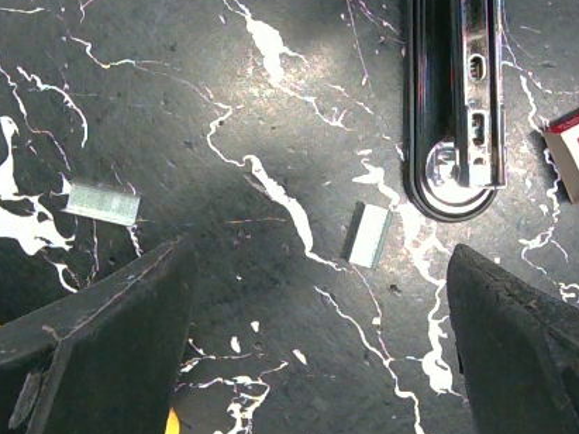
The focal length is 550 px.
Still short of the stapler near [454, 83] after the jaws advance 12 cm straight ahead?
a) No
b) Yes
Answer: a
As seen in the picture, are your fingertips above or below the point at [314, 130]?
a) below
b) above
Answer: a
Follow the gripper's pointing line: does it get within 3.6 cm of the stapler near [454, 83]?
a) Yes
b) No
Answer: b
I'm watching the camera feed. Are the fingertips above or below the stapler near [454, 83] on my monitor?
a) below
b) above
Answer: a
